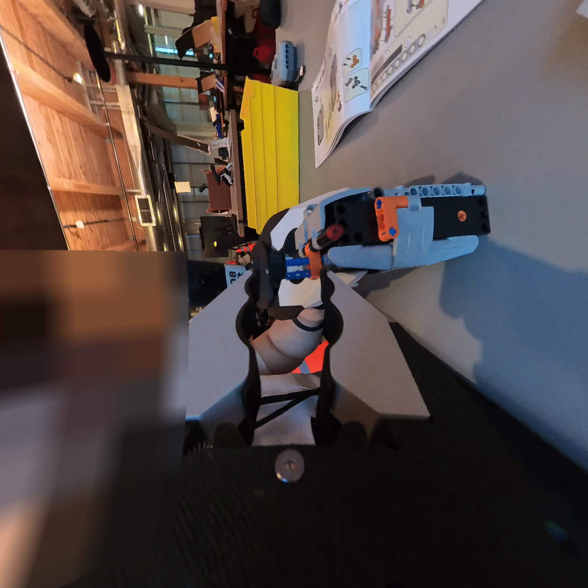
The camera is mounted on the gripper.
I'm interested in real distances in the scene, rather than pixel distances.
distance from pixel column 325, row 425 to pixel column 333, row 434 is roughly 1.8 cm
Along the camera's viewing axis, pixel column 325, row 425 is 31.1 cm out.
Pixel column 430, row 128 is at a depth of 19.3 cm.
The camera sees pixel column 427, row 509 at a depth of 4.4 cm.
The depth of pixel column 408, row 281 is 23.5 cm.
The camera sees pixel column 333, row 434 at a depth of 29.5 cm.
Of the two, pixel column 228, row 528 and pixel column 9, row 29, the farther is pixel column 9, row 29.
